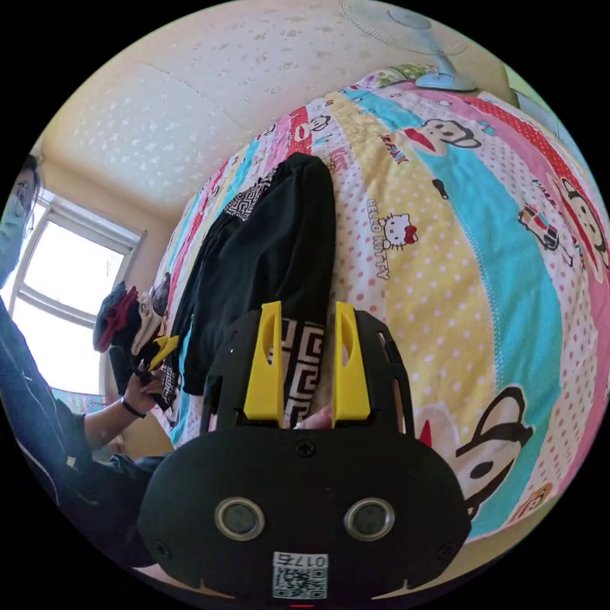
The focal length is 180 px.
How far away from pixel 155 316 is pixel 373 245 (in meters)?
0.827

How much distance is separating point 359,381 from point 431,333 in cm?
11.3

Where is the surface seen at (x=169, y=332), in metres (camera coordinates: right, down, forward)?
(-0.467, 0.072, 0.509)

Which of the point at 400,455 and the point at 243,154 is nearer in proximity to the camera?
the point at 400,455

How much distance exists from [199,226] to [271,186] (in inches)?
20.25

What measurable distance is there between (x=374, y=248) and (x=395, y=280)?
4.6cm

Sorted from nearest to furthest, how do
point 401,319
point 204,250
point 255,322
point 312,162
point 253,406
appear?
point 253,406
point 255,322
point 401,319
point 312,162
point 204,250

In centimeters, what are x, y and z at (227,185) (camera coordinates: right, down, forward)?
(-35.0, -56.3, 64.1)

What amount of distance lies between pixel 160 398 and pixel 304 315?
1.730ft

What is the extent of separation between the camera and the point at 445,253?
0.478 feet

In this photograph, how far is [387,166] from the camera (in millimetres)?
209

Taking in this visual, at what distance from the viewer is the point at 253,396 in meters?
0.065

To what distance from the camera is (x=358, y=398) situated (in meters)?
0.064

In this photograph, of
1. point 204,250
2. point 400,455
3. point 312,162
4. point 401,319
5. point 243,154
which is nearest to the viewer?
point 400,455

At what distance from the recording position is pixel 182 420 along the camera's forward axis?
1.032 ft

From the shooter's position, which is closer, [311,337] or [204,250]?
[311,337]

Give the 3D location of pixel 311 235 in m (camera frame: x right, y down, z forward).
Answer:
(0.008, -0.099, 0.223)

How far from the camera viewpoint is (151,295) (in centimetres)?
66.9

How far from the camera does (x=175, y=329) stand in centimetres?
43.5

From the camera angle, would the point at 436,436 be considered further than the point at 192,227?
No

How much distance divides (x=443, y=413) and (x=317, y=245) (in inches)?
8.88

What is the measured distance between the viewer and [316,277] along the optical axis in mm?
202

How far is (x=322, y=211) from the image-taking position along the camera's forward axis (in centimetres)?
23.7
